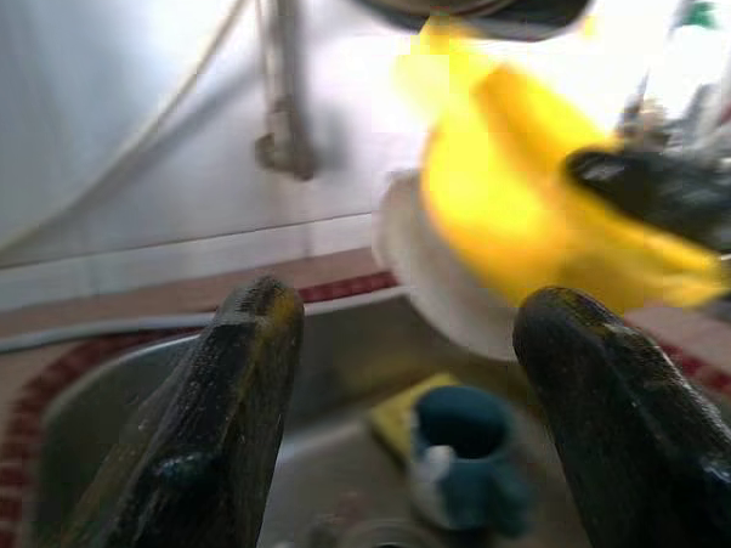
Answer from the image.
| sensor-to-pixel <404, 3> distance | 40.2 centimeters. |
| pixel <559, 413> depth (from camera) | 8.6 centimeters. |
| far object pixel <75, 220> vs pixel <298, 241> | Pixel <298, 241>. |
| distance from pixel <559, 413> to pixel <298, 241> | 41.7 centimeters. |
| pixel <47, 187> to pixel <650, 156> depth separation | 18.0 centimeters. |
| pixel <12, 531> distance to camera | 22.8 centimeters. |
